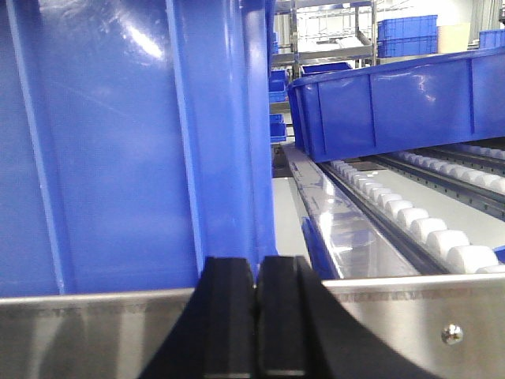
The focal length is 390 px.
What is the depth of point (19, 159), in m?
0.171
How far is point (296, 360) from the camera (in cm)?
7.5
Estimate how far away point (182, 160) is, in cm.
17.1
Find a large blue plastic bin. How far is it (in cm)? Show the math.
Pixel: (443, 99)
Edges: (395, 63), (407, 148)
Size in pixels = √((407 - 395)² + (148 - 63)²) = 86 px
Physical size ≈ 16.0 cm
Distance = focal length · physical size / size in pixels = 390 · 16.0 / 86 = 72.6 cm
